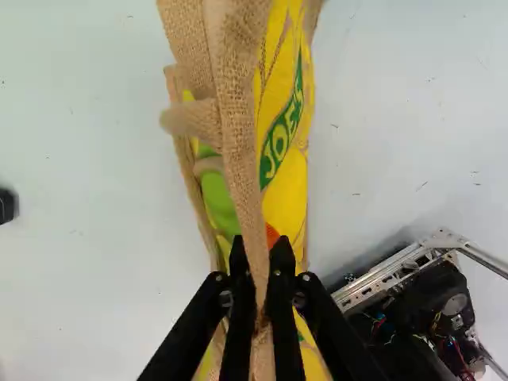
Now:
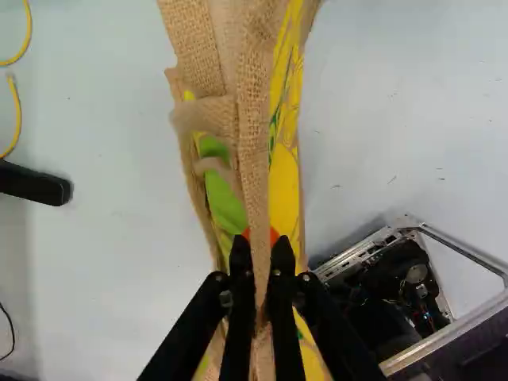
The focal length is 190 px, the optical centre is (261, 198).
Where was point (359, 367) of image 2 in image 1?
on the gripper
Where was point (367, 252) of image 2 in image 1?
[393, 276]
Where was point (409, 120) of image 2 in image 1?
[448, 112]
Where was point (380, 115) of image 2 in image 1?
[415, 105]
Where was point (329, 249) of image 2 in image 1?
[345, 270]
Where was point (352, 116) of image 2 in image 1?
[380, 106]
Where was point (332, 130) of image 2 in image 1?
[354, 124]
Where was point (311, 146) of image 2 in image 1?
[327, 144]
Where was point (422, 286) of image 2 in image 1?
[458, 317]
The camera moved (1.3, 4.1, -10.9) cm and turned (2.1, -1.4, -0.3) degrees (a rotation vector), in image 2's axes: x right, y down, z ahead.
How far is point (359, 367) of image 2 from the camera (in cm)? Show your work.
In image 1: it moves with the camera, so can't triangulate
Depth by eye ≈ 7.8 cm
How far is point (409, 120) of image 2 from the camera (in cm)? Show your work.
In image 1: (448, 112)
Lens distortion: too large to triangulate
Depth by eye ≈ 48.9 cm
